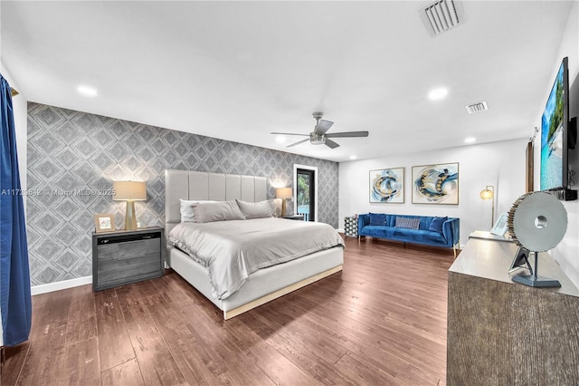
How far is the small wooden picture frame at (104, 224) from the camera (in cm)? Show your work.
Opposite edges: (95, 223), (114, 223)
Physical size ~ 27.4 cm
Size in the image = 114 - 95 = 19 px
Focal length ~ 230 px
Depth = focal length * physical size / size in the image = 230 * 27.4 / 19 = 331.7 cm
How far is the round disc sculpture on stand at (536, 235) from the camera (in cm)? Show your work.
Opposite edges: (538, 191), (538, 287)
Physical size ~ 40.4 cm
Size in the image = 287 - 191 = 96 px
Depth = focal length * physical size / size in the image = 230 * 40.4 / 96 = 96.8 cm
